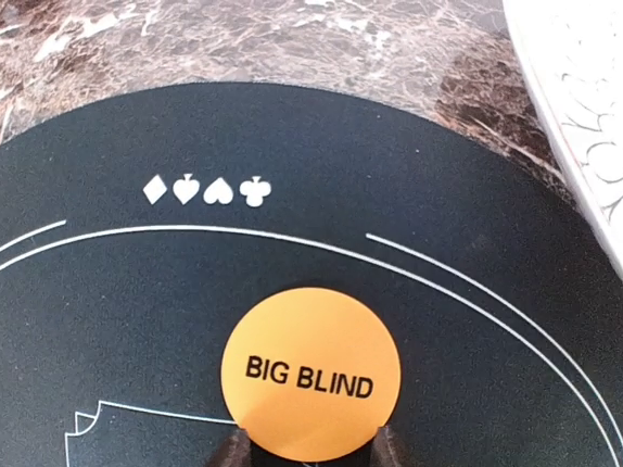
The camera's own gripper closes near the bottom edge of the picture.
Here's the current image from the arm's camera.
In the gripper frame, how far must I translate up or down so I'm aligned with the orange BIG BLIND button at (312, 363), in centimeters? Just 1.9 cm up.
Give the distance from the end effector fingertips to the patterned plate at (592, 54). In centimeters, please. 19.8 cm.
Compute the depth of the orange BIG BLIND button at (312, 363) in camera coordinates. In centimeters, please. 10.0 cm or so.
